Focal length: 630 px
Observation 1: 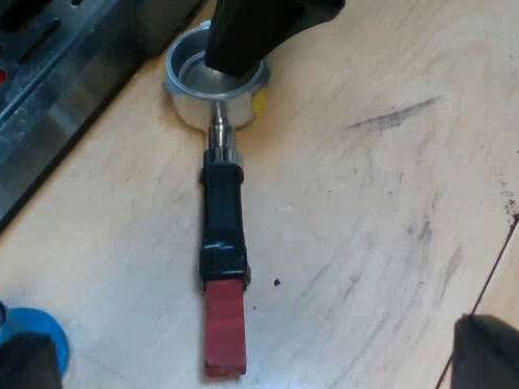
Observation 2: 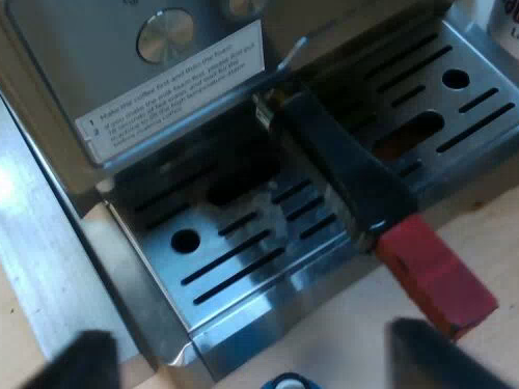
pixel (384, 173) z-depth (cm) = 25.4
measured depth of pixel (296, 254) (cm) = 39.5
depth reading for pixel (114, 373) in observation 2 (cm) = 10.8
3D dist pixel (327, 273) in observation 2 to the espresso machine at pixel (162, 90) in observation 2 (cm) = 21.7
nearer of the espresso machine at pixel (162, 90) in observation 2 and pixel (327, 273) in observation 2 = espresso machine at pixel (162, 90) in observation 2
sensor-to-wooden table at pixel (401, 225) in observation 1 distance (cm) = 37.3
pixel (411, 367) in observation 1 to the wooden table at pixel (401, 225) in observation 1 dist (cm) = 8.4
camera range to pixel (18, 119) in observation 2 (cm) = 18.8
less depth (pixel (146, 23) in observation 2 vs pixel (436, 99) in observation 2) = pixel (146, 23) in observation 2
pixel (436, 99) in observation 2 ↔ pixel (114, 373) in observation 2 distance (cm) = 38.0
